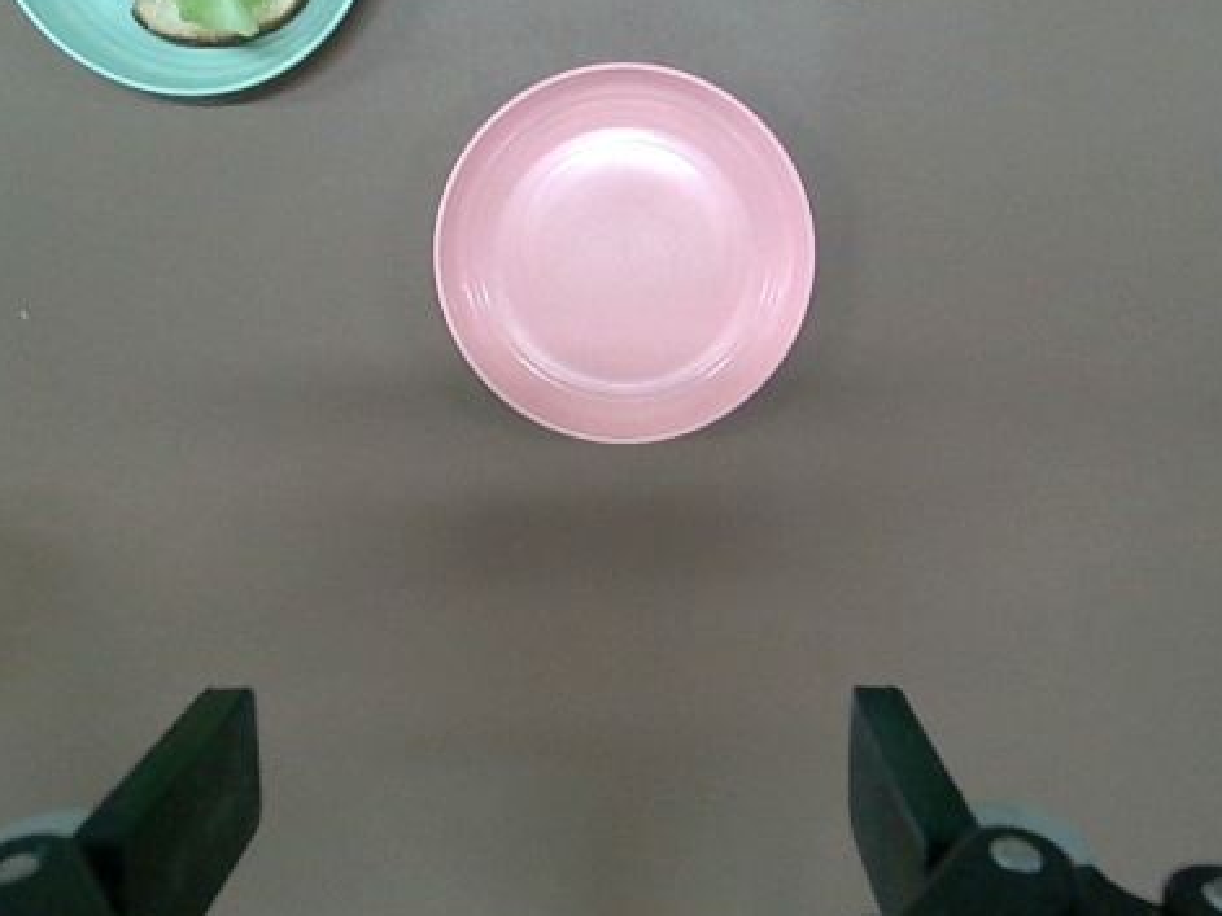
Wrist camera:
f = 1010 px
45 centimetres wide hole, the pink plate near (626, 227) pass or not
=> Yes
